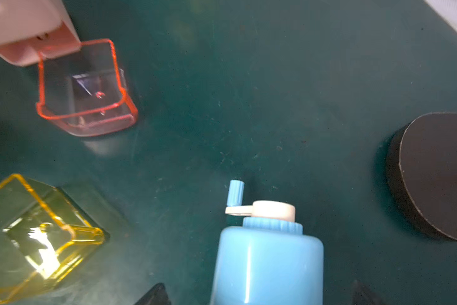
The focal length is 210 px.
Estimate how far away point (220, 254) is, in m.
0.11
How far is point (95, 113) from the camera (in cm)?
18.3
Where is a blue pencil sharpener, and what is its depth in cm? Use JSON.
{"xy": [268, 284], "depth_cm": 9.6}
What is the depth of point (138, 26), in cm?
21.6
